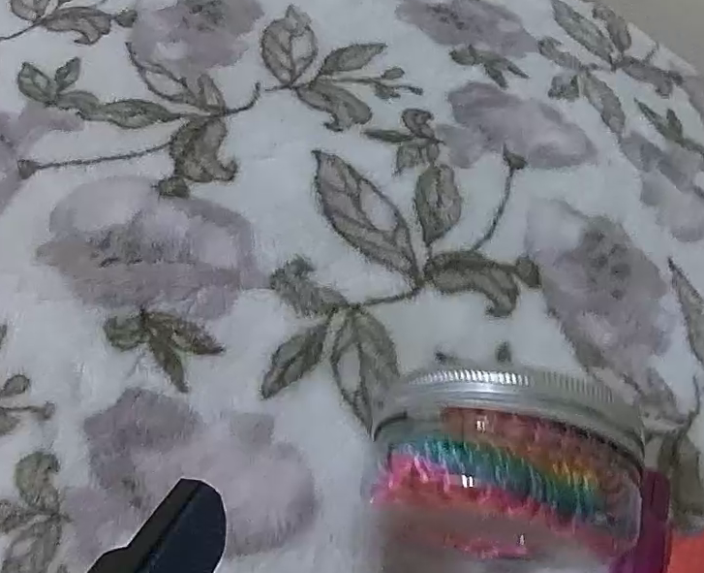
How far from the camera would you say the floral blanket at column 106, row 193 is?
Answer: 20.0cm
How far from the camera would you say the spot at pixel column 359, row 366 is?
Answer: 18.6cm
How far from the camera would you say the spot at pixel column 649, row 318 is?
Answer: 21.5cm
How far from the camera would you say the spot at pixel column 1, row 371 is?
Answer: 16.4cm
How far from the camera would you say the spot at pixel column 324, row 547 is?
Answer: 15.8cm
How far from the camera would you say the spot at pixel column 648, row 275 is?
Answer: 22.4cm
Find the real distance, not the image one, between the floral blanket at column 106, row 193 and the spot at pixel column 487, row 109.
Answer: 16.4cm
